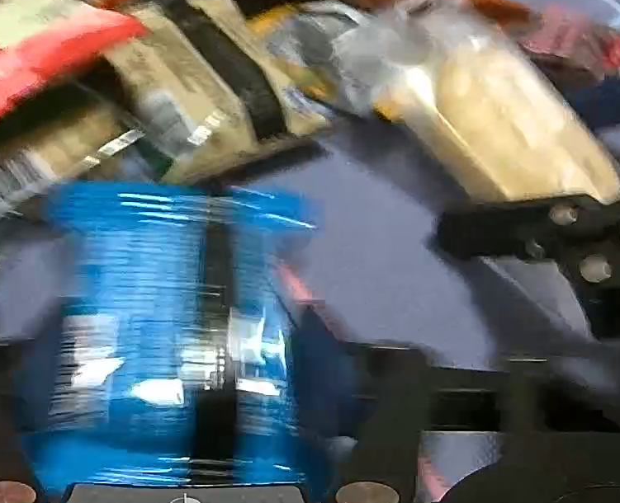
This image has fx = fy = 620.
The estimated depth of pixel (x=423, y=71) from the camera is 201 millimeters.
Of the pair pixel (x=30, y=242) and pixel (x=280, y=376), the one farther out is pixel (x=30, y=242).
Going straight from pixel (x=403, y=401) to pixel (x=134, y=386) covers 55 millimeters.
